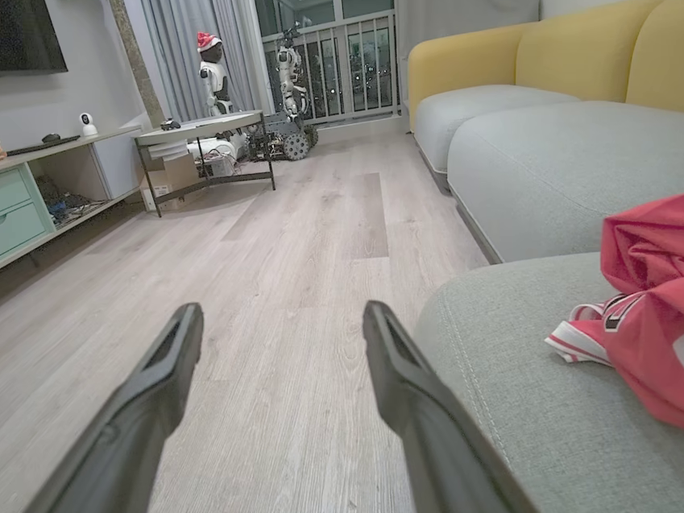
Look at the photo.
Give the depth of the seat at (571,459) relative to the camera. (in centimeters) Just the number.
29.1

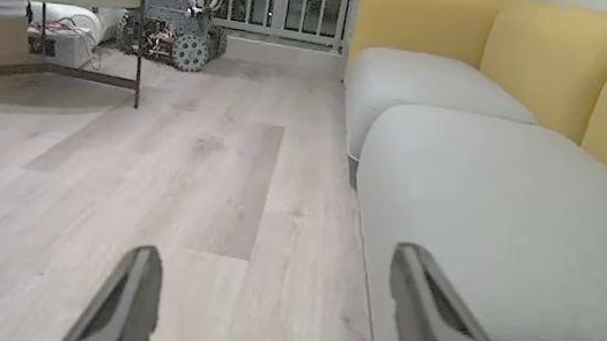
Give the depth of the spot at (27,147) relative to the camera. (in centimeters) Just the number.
183.3

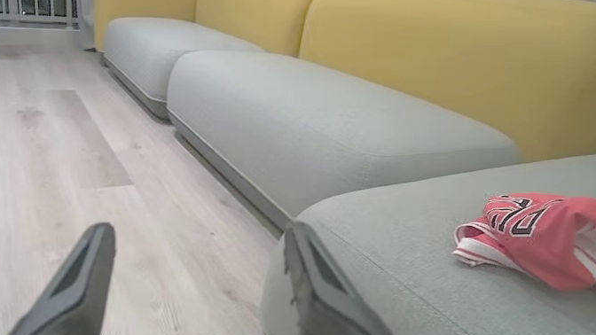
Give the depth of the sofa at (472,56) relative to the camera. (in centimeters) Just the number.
137.2

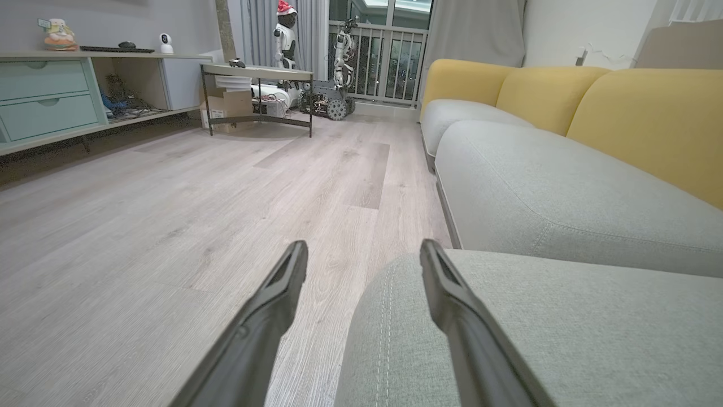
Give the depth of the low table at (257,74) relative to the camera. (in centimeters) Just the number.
185.5

